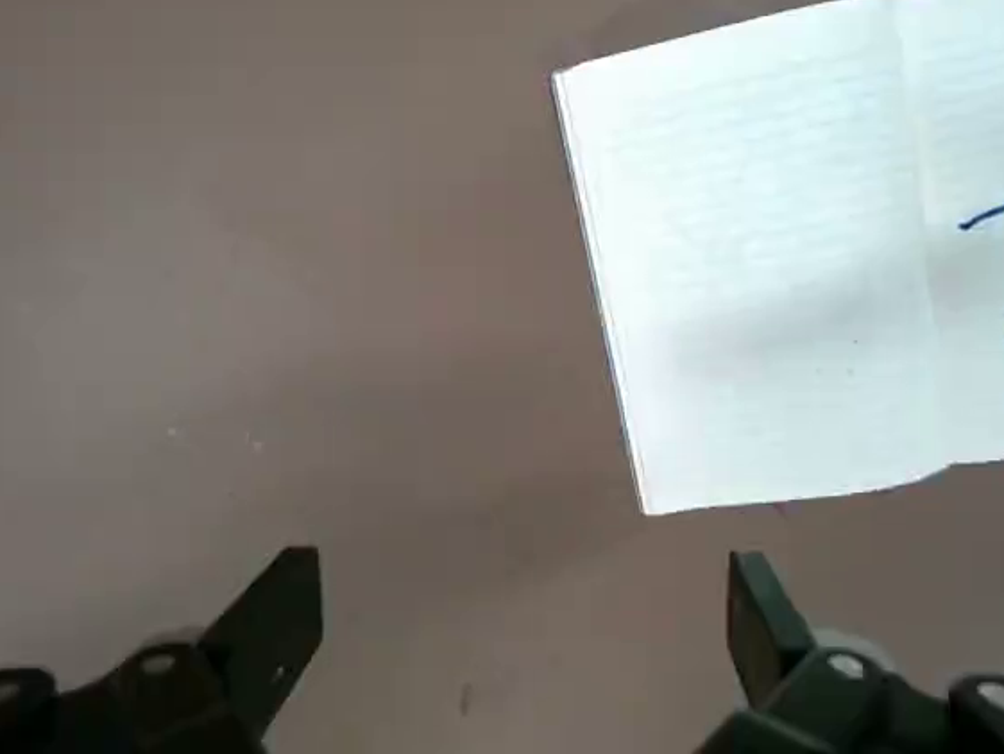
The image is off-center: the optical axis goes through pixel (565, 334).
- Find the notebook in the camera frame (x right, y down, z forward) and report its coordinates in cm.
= (12.7, -5.5, 30.0)
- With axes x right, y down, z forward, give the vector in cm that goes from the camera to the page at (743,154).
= (7.7, -7.7, 29.8)
